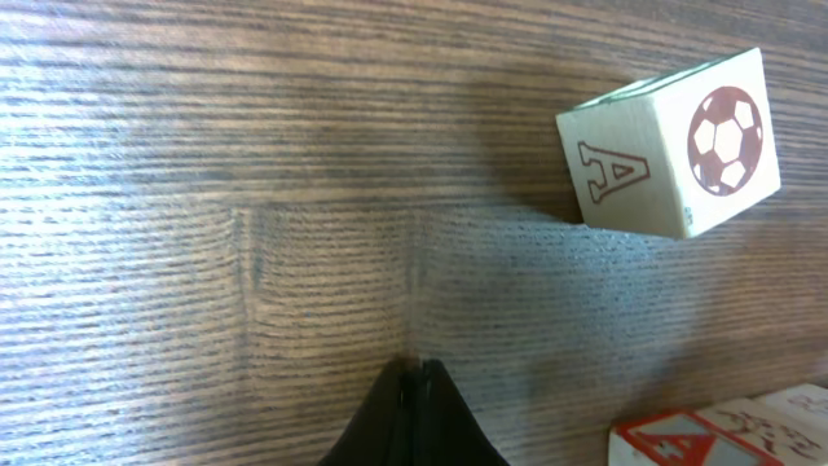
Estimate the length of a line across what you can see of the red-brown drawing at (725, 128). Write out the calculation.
Real size ≈ 2.1 cm
Edge pixels: (725, 87), (725, 196)
Apparent size = 196 − 87 = 109 px
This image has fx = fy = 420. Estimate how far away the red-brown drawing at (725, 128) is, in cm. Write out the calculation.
Depth = focal length × real size ÷ apparent size = 420 × 2.1 ÷ 109 = 8.1 cm
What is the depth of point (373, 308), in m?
0.096
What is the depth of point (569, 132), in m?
0.101
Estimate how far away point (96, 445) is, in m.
0.081
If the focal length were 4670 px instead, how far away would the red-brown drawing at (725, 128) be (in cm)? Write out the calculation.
Depth = focal length × real size ÷ apparent size = 4670 × 2.1 ÷ 109 = 90.0 cm
